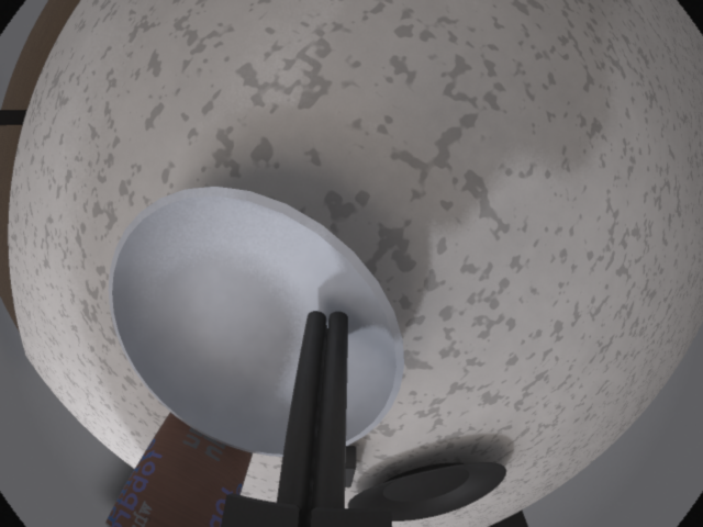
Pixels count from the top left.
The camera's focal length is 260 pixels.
What's the length of the vector from the plate at (432, 490) to the can at (181, 478)? Use centimeters.
23.7 cm
depth of the can at (181, 478)
Use centimeters.
8.0 cm
Estimate the true distance between the bowl at (245, 314) and the surface at (495, 35). Use centimeters.
19.1 cm
What's the distance from my viewpoint to the bowl at (245, 314)? Use centimeters.
12.1 cm
Depth order question: does the surface at (543, 123) come after the plate at (432, 490) going away from the camera? (yes/no)
no
Let me know the depth of the surface at (244, 105). Use centimeters.
9.4 cm
Which is at a greater distance from the camera, the surface at (293, 20) or the surface at (498, 401)?
the surface at (498, 401)
